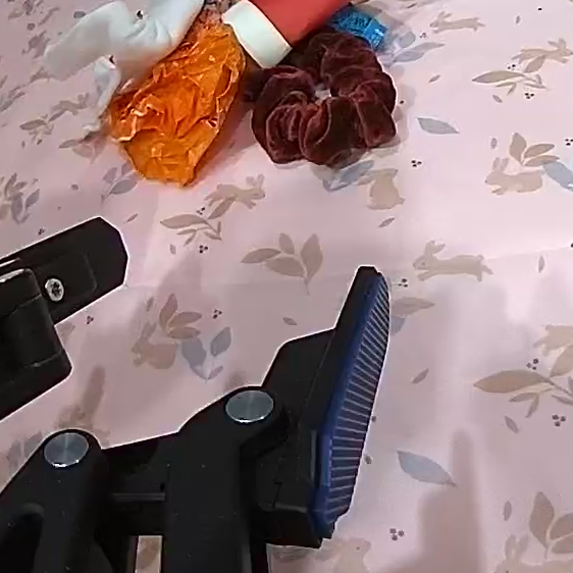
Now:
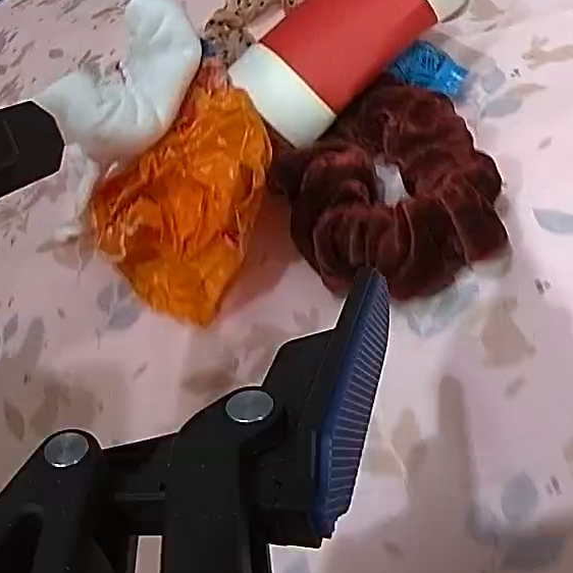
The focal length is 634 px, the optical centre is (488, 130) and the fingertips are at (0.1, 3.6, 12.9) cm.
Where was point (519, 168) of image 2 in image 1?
[413, 93]
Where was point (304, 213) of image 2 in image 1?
[261, 110]
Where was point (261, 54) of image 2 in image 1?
[244, 5]
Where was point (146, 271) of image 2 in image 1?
[146, 147]
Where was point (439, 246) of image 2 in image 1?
[346, 126]
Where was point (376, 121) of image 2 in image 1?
[317, 54]
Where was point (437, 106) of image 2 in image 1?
[358, 43]
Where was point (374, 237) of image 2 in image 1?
[305, 120]
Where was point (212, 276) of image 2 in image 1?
[194, 148]
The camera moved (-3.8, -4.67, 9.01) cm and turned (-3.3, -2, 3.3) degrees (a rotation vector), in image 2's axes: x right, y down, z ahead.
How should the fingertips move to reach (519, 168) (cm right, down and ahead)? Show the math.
Same point in image 1: (413, 93)
Lens distortion: small
Without the rotation = (413, 93) rotated by (3.3, 2, -3.3) degrees = (432, 60)
Shift in y = 60 - 168 = -108 px
Pixels from centre = 60 - 130 = -70 px
Depth = (focal length * move down - pixels from centre * move ahead) / shift = (634 * (-4.67) - (-70) * 9.01) / (-108) = (-2960.78 - (-630.7)) / (-108) = -2330.08 / (-108) = 21.6 cm
Right of the camera = (x - centre x) * depth / focal length = (519 - 488) * 21.6 / 634 = 1.1 cm
Down from the camera = (y - centre y) * depth / focal length = (168 - 130) * 21.6 / 634 = 1.3 cm
Offset = (right, down, depth) - fingertips = (1.1, 1.3, 21.6) - (0.1, 3.6, 12.9) = (1.0, -2.3, 8.7) cm
Between the fingers? no
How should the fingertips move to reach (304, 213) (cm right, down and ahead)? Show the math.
Same point in image 1: (261, 110)
Lens distortion: small
Without the rotation = (261, 110) rotated by (3.3, 2, -3.3) degrees = (283, 86)
Shift in y = 86 - 213 = -127 px
Pixels from centre = 86 - 130 = -44 px
Depth = (focal length * move down - pixels from centre * move ahead) / shift = (634 * (-4.67) - (-44) * 9.01) / (-127) = (-2960.78 - (-396.44)) / (-127) = -2564.34 / (-127) = 20.2 cm
Right of the camera ~ -6.1 cm
Down from the camera ~ 2.8 cm
Offset = (right, down, depth) - fingertips = (-6.1, 2.8, 20.2) - (0.1, 3.6, 12.9) = (-6.2, -0.8, 7.3) cm
Between the fingers? no
